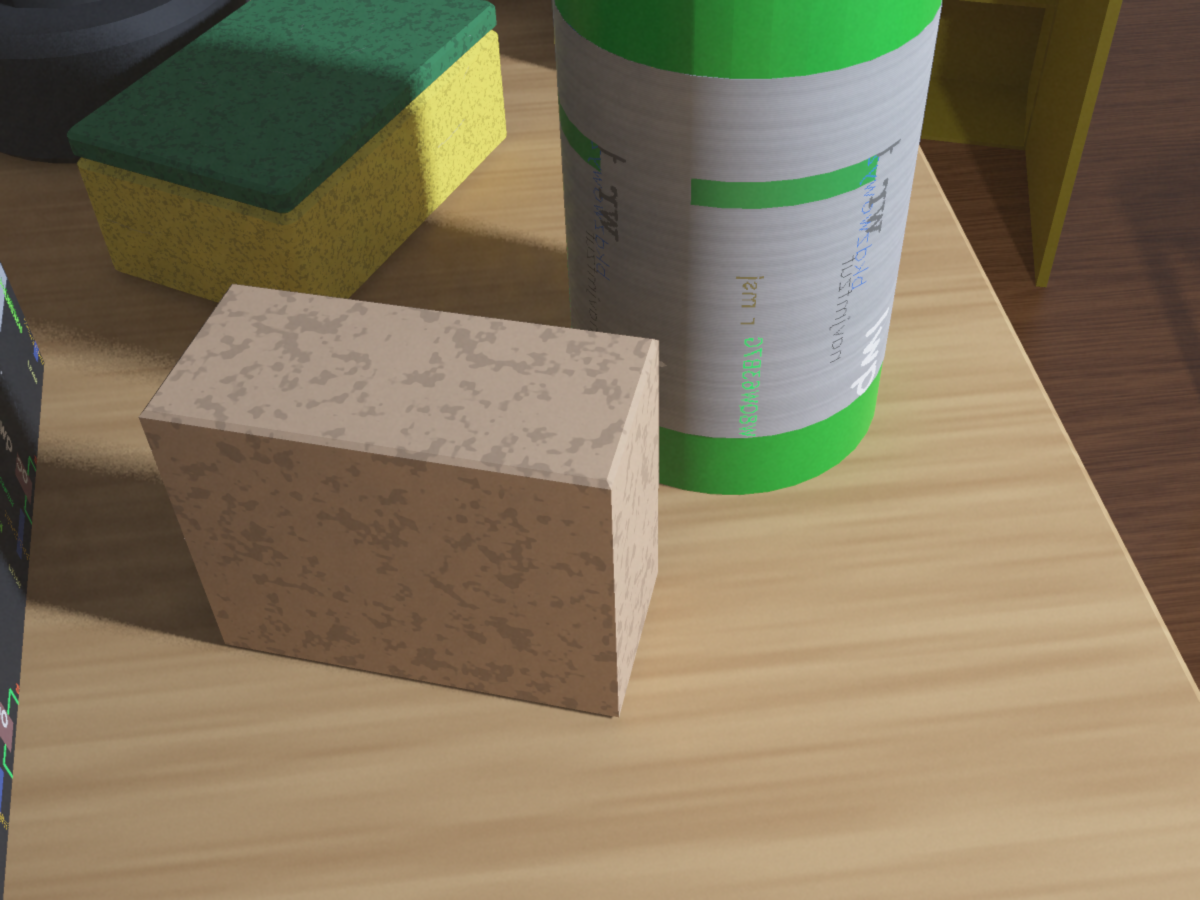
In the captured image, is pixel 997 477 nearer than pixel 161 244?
Yes

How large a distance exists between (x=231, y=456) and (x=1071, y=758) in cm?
13.5

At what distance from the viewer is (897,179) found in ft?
0.688

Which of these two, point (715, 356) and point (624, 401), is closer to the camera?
point (624, 401)

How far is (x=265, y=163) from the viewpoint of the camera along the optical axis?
0.262 metres

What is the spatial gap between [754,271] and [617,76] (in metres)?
0.038

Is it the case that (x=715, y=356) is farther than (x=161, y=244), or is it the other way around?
(x=161, y=244)

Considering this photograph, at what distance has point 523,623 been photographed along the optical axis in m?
0.198

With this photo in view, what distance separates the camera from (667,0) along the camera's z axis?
0.588ft

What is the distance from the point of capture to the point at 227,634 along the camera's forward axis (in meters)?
0.220

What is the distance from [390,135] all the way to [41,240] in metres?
0.092

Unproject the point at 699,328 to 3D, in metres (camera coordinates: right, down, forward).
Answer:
(0.017, -0.020, 0.218)

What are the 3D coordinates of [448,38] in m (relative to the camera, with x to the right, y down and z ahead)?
(-0.034, -0.093, 0.296)

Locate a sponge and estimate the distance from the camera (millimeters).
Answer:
(293, 143), 267 millimeters

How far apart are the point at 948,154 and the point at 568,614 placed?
77.28 inches

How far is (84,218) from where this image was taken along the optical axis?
12.41 inches

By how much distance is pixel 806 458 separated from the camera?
0.242 m

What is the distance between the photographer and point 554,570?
0.187m
